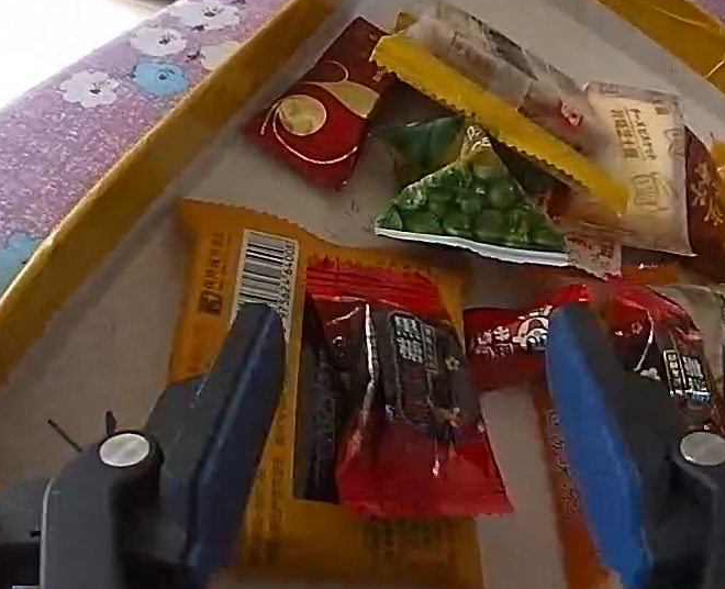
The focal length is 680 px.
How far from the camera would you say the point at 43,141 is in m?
0.18

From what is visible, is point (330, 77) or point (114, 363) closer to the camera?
point (114, 363)

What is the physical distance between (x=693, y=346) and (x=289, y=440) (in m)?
0.11

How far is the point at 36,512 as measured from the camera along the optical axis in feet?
0.25

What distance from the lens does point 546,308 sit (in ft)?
0.57

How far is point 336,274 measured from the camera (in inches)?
6.37

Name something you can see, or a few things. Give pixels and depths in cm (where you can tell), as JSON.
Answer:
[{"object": "green pea packet", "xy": [476, 210], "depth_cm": 17.3}, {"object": "shallow yellow-rimmed box", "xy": [86, 237], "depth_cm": 13.5}, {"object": "orange packet", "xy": [229, 292]}]

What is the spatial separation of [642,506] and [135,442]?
6.3 centimetres

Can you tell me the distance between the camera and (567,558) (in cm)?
16.2

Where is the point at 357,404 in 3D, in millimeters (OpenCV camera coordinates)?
(-1, 23, 137)

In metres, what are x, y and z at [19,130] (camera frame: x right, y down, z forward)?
(-0.103, -0.044, 0.179)

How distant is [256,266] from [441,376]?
0.05 metres

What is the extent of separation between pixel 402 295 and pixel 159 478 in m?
0.09

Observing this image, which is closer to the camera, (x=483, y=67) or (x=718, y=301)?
(x=483, y=67)

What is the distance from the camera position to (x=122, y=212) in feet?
0.48

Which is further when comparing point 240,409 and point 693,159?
point 693,159

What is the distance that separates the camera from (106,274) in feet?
0.49

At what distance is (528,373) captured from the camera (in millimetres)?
178
